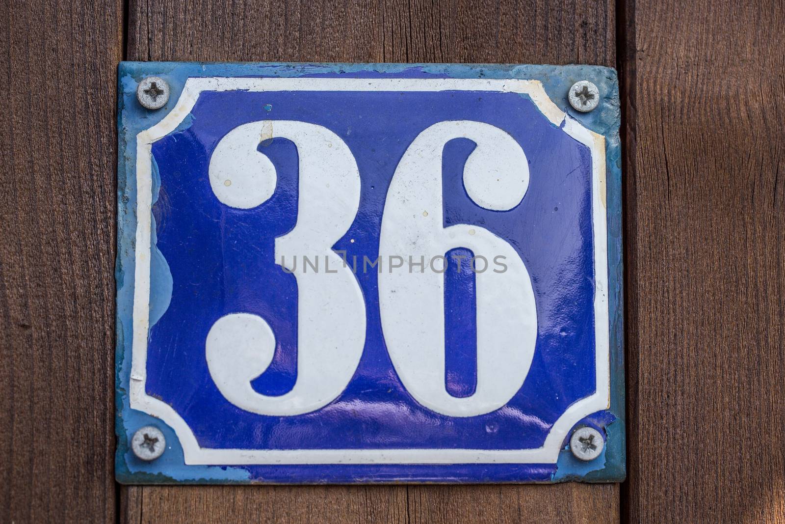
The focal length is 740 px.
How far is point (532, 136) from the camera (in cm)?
18.1
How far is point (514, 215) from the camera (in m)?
0.180
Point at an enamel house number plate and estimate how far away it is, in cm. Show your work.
Position in the image: (367, 274)
Edge pixels: (120, 266), (618, 278)
Size in the image = sqrt((618 - 120)^2 + (278 - 266)^2) = 498 px
Actual size: about 12.0 cm
Distance from the camera = focal length * actual size / size in the image = 740 * 12.0 / 498 = 17.8 cm
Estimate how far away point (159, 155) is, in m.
0.179
